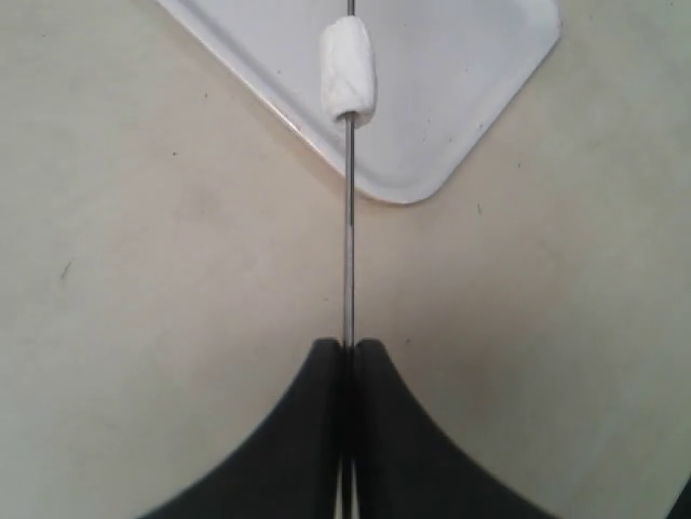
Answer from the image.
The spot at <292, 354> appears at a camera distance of 19.7 cm.
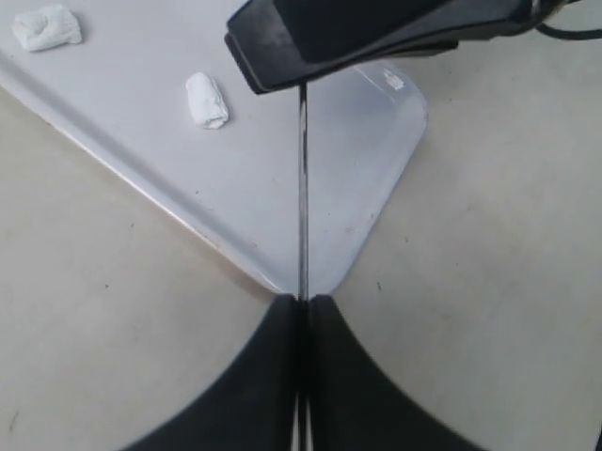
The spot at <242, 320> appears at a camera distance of 21.8 cm.
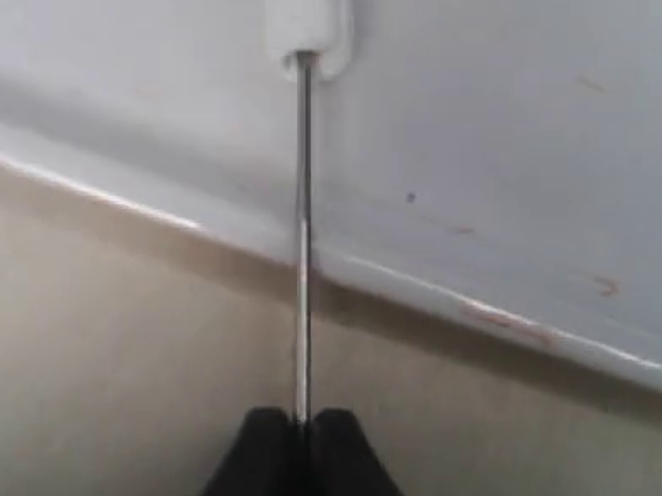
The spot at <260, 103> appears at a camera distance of 14.7 cm.
